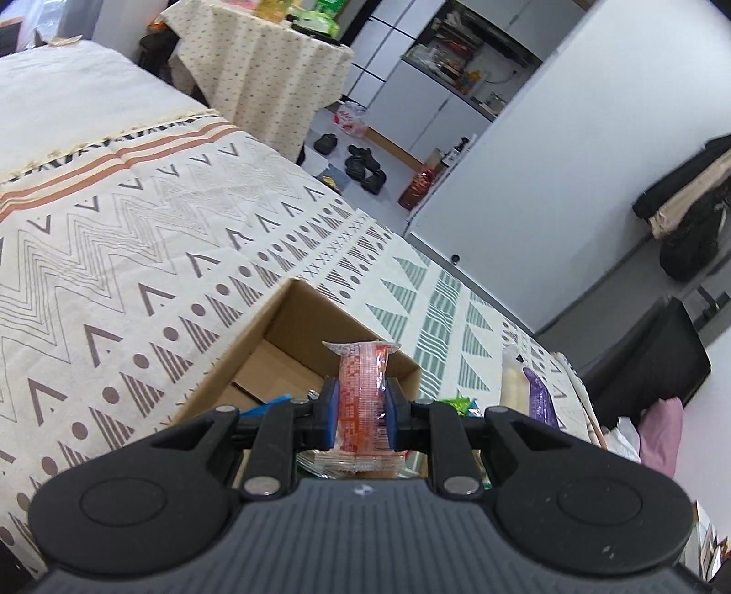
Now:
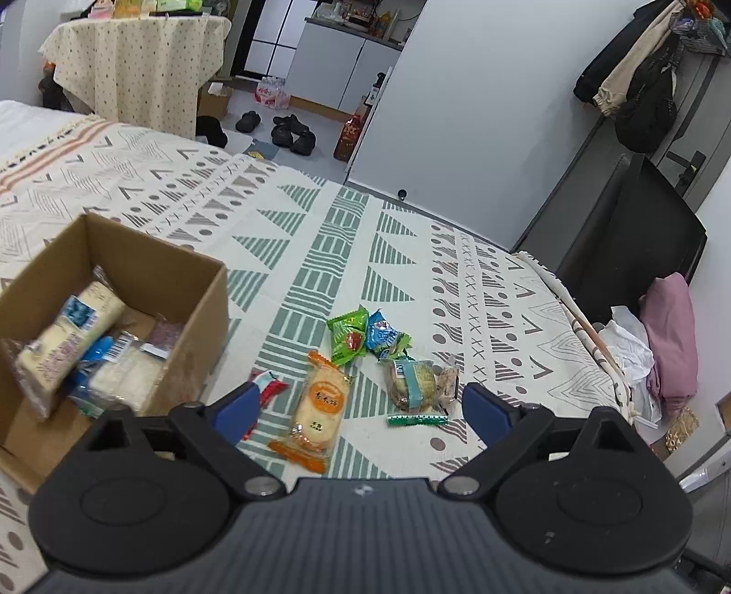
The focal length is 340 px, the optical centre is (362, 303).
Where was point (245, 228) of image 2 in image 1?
[374, 298]
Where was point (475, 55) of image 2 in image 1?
[557, 150]
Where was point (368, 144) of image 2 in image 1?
[436, 202]
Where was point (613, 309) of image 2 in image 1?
[620, 419]
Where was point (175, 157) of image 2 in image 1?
[303, 195]
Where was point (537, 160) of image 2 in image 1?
[583, 259]
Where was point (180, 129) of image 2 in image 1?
[286, 149]
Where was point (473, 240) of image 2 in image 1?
[528, 340]
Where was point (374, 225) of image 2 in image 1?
[465, 315]
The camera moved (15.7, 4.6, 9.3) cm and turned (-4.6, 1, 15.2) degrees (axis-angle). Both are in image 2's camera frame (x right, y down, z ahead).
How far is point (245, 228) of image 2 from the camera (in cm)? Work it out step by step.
In image 1: (374, 298)
Lens distortion: too large to triangulate
Depth by eye ~ 42.6 cm
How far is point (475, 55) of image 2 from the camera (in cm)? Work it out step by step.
In image 1: (557, 150)
Lens distortion: too large to triangulate
Depth by eye ~ 105.5 cm
